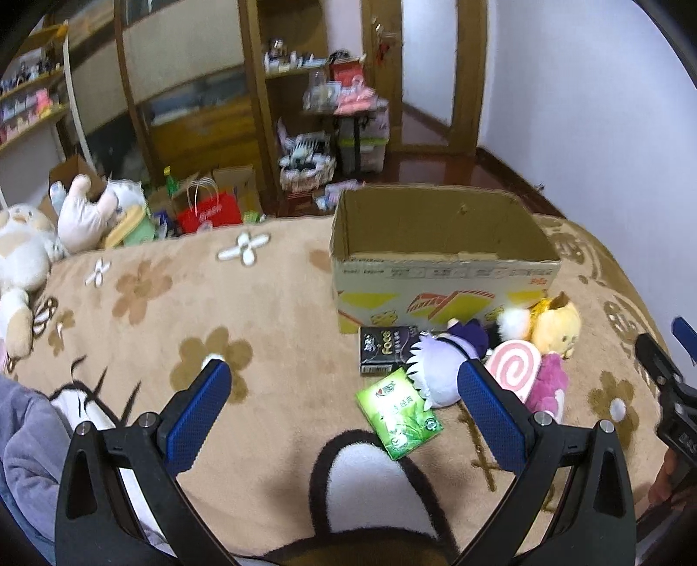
> distance from pixel (556, 283) to pixel (139, 266)? Give it in centimetres.
76.6 centimeters
> distance from pixel (553, 294) to pixel (319, 138)? Give it in centimetres.
131.9 centimeters
> distance from pixel (317, 200) to pixel (491, 187)? Give it in centimetres.
118.2 centimeters
